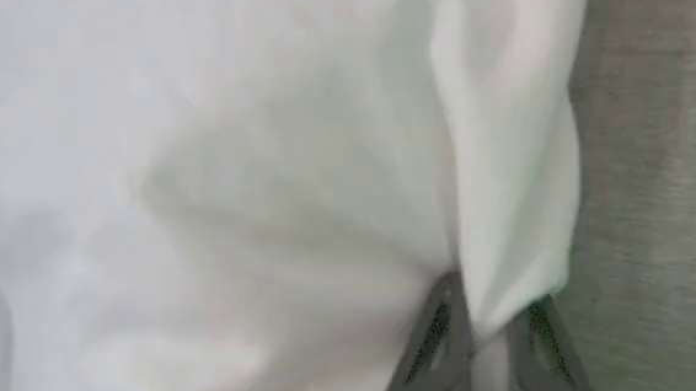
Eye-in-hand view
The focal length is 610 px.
From the viewpoint of this photo, pixel [622, 273] is 10.2 cm away.
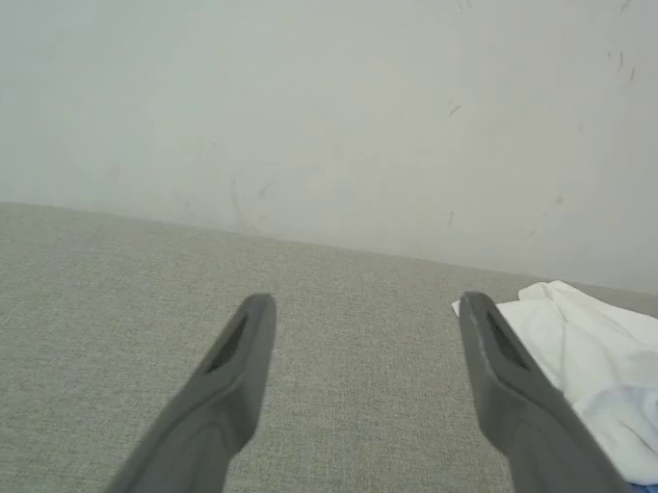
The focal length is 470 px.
From the viewpoint of this photo, pixel [581, 386] is 26.7 cm away.
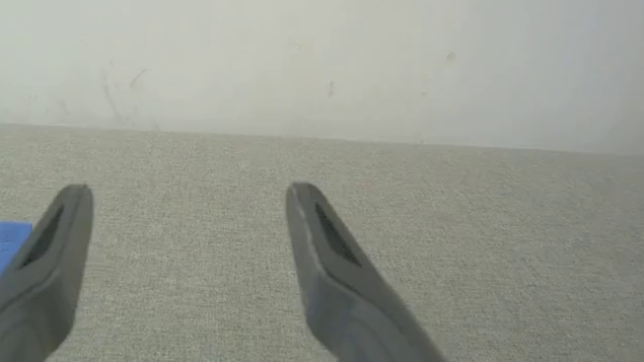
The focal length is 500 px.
From the viewpoint of this photo, pixel [371, 67] is 58.2 cm away.
